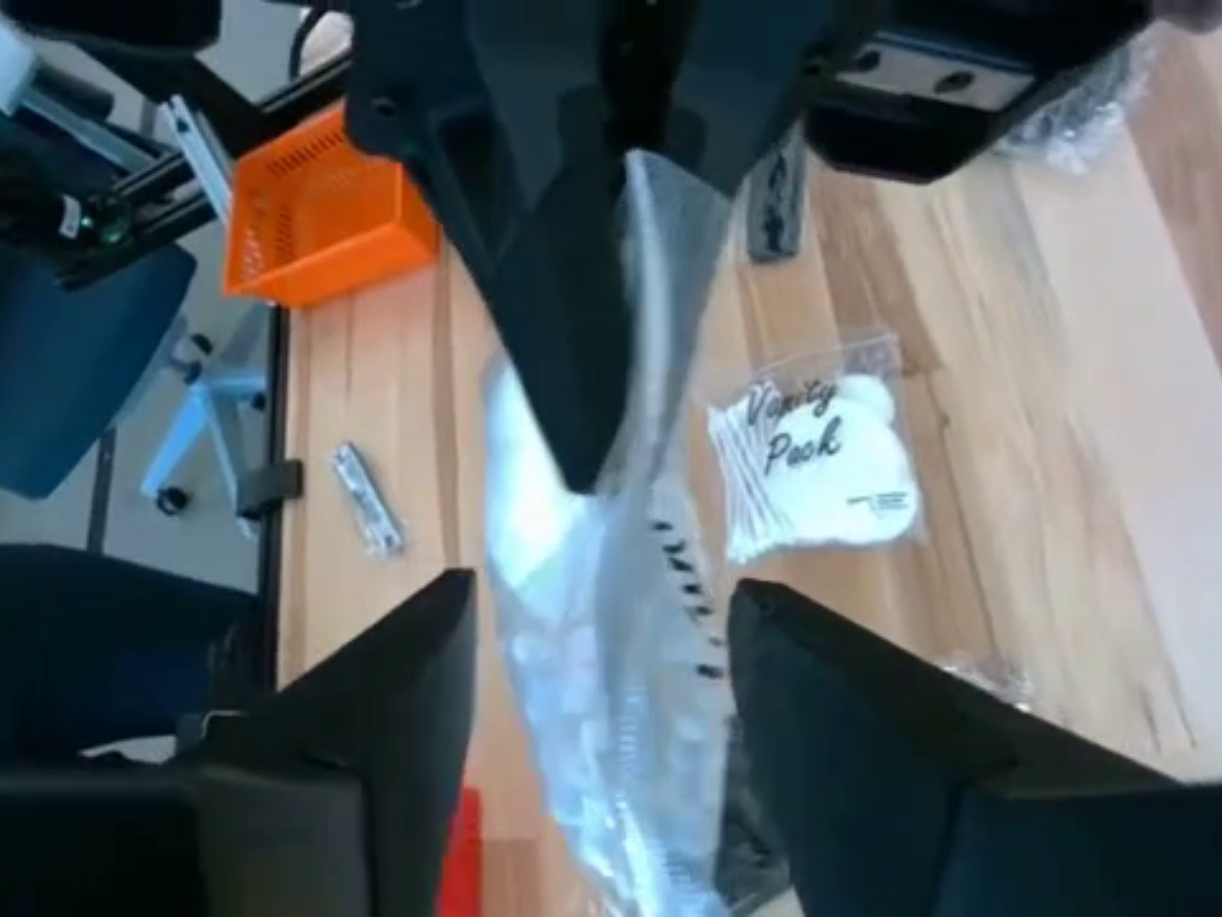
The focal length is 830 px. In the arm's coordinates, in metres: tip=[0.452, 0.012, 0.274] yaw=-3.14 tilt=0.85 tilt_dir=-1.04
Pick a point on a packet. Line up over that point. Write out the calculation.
Packet: pixel (599, 587)
Spot straight below the gripper: (608, 604)
Offset right in the image ≈ -0.001 m
Offset up in the image ≈ 0.002 m
Image right, in the arm's axes = (cos(yaw), sin(yaw)) = (cos(-3.14), sin(-3.14)) = (-1.000, -0.002)
Image up, in the arm's axes = (-sin(yaw), cos(yaw)) = (0.002, -1.000)
Move = offset right × image right + offset up × image up = -0.001 × (-1.000, -0.002) + 0.002 × (0.002, -1.000) = (0.001, -0.002) m
Target = tip + move = (0.452, 0.012) + (0.001, -0.002) = (0.453, 0.010) m
Length of the move = √(0.001² + (-0.002)²) = 0.002 m
Lined up already (within 0.02 m)? 0.002 < 0.02, so yes
